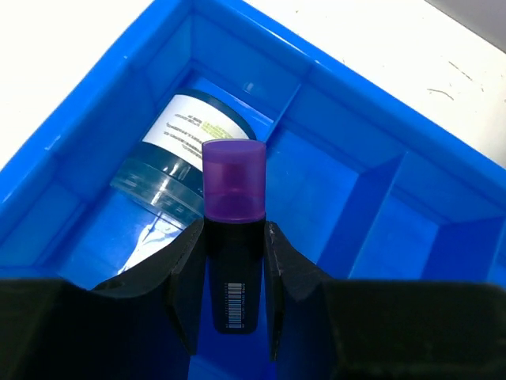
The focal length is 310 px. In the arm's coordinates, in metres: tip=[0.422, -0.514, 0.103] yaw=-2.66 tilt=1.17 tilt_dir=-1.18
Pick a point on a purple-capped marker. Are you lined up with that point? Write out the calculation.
Purple-capped marker: at (234, 162)
Spot straight below the gripper: (235, 227)
Offset right in the picture ≈ -0.007 m
Offset up in the picture ≈ 0.018 m
Picture right, in the arm's axes = (cos(yaw), sin(yaw)) = (cos(-2.66), sin(-2.66)) = (-0.886, -0.463)
Picture up, in the arm's axes = (-sin(yaw), cos(yaw)) = (0.463, -0.886)
Move = offset right × picture right + offset up × picture up = -0.007 × (-0.886, -0.463) + 0.018 × (0.463, -0.886) = (0.015, -0.013) m
Goal = tip + move = (0.422, -0.514) + (0.015, -0.013) = (0.437, -0.527) m
Length of the move = √(0.015² + (-0.013)²) = 0.01985 m
Lined up (within 0.02 m)? 0.01985 < 0.02, so yes
